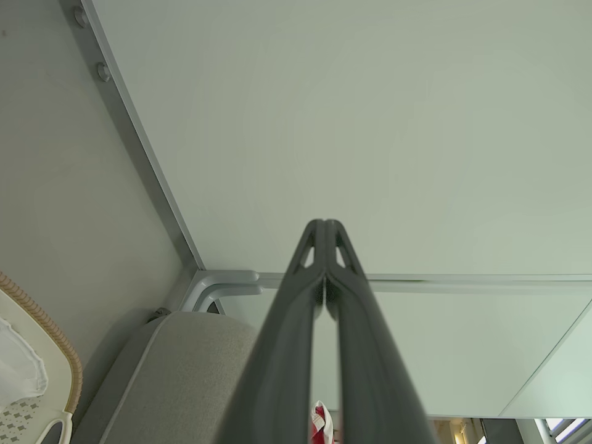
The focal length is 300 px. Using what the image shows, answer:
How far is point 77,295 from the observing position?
562mm

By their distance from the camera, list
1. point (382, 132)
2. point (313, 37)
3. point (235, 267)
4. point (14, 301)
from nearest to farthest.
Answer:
point (14, 301), point (313, 37), point (382, 132), point (235, 267)

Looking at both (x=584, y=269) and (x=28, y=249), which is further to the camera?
(x=584, y=269)

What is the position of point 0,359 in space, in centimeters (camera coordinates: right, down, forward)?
(-36.3, 17.0, 37.3)

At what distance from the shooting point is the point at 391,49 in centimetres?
46.6

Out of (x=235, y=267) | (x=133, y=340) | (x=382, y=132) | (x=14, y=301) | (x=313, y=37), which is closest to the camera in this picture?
(x=14, y=301)

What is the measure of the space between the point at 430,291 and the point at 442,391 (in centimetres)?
59.3

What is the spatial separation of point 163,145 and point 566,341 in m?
1.22

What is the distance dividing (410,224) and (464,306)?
0.32m

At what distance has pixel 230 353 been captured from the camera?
60.7cm

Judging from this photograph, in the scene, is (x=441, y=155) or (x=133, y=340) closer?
(x=441, y=155)

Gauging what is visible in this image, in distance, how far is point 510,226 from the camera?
25.07 inches

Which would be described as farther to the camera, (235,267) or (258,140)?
(235,267)

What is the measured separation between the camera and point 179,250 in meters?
0.89

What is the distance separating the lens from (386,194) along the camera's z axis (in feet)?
2.11

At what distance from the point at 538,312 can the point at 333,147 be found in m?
0.73

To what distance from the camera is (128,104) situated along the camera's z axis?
59.4 cm

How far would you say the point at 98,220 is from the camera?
2.008 ft

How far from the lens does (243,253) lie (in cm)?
81.6

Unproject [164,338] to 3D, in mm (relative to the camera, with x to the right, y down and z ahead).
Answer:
(-272, 241, 642)

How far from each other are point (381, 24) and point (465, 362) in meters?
1.03

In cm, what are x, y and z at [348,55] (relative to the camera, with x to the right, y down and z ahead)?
(8.8, -27.7, 48.3)

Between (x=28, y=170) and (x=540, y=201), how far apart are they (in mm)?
937
